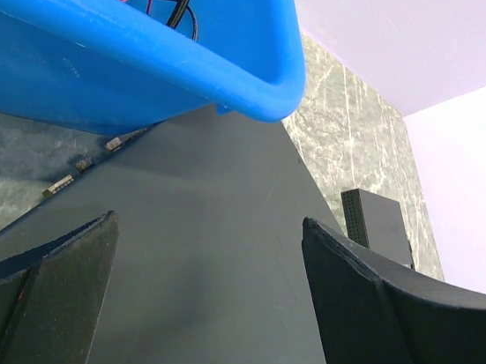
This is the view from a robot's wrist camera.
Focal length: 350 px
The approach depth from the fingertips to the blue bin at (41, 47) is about 0.03 meters.
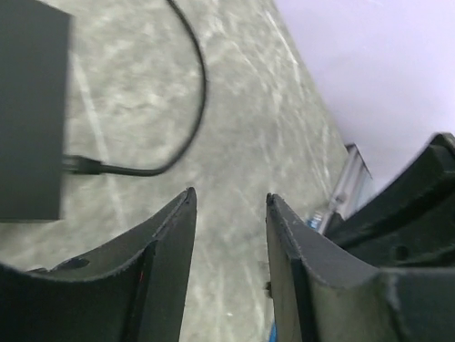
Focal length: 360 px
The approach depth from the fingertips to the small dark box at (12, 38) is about 0.13 meters.
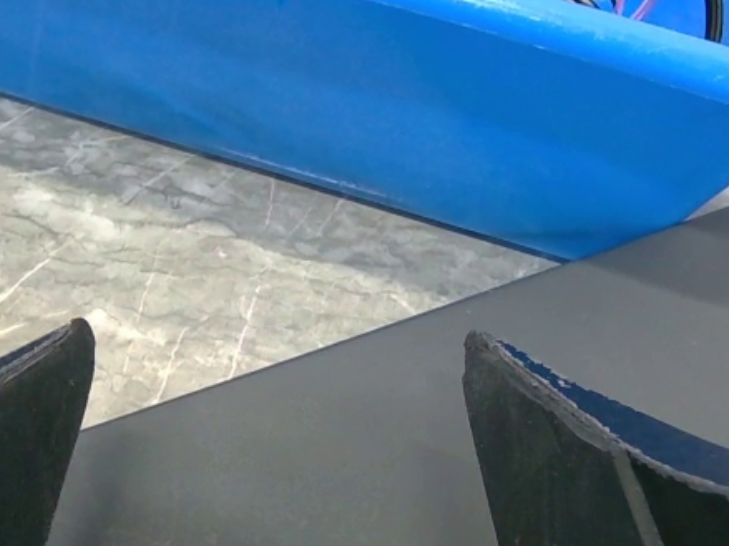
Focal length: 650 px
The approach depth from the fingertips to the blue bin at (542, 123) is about 0.10 meters.
